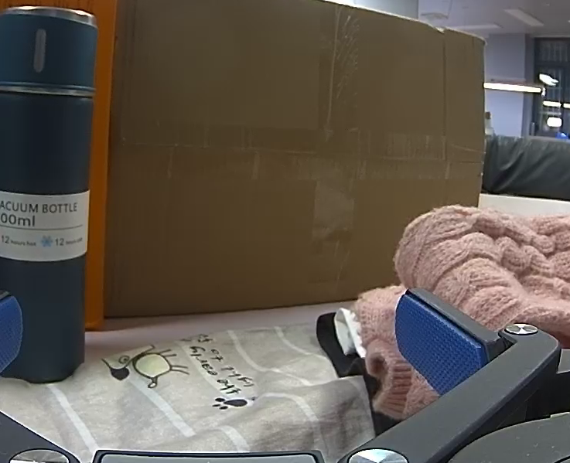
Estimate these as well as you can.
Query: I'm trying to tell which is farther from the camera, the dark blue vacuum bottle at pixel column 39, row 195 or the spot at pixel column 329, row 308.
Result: The spot at pixel column 329, row 308
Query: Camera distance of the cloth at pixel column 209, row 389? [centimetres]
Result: 32.7 centimeters
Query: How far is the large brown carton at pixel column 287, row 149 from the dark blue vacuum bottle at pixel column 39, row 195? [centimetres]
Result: 23.6 centimeters
